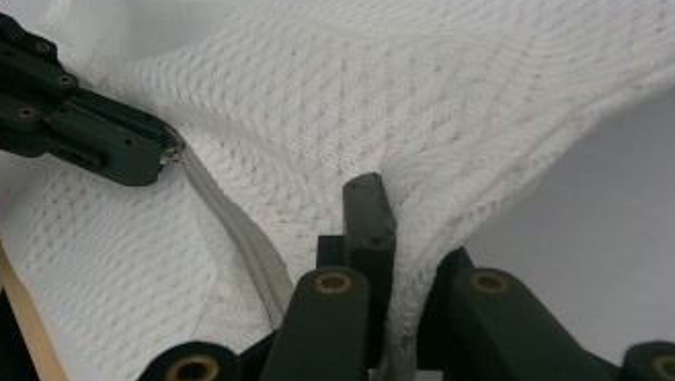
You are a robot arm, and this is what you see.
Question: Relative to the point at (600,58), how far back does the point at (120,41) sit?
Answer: Relative to the point at (600,58), the point at (120,41) is further back by 6.3 in.

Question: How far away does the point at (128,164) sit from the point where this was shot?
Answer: The estimated depth of the point at (128,164) from the camera is 7.2 in.

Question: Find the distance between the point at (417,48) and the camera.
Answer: Seen from the camera, the point at (417,48) lies at a depth of 5.6 in.

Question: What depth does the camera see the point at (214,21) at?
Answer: The scene depth at the point at (214,21) is 8.5 in.

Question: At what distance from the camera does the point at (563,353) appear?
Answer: In camera coordinates, the point at (563,353) has a depth of 2.1 in.

